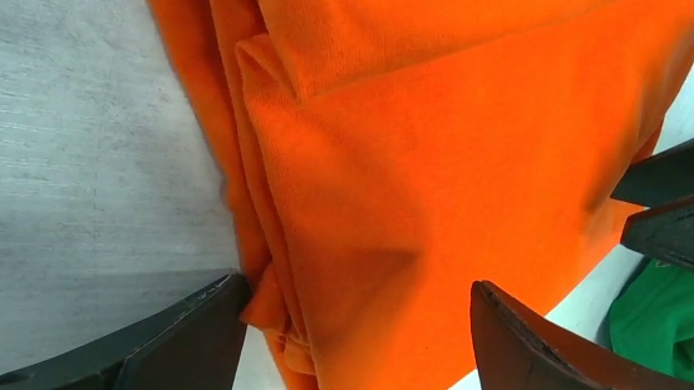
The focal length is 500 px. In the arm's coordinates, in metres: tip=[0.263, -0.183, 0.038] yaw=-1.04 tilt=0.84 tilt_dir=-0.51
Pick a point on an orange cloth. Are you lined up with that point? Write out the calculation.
Orange cloth: at (427, 102)
Spot straight below the gripper: (352, 286)
Error right in the image ~ 0.028 m
Error up in the image ~ 0.052 m
Image right, in the arm's axes = (cos(yaw), sin(yaw)) = (cos(-1.04), sin(-1.04)) = (0.506, -0.862)
Image up, in the arm's axes = (-sin(yaw), cos(yaw)) = (0.862, 0.506)
Move = error right * image right + error up * image up = 0.028 * (0.506, -0.862) + 0.052 * (0.862, 0.506) = (0.059, 0.002) m
New position = tip + move = (0.263, -0.183) + (0.059, 0.002) = (0.322, -0.181) m
Length of the move = sqrt(0.059**2 + 0.002**2) = 0.059 m
Lined up (within 0.02 m)? 0.059 >= 0.02, so no
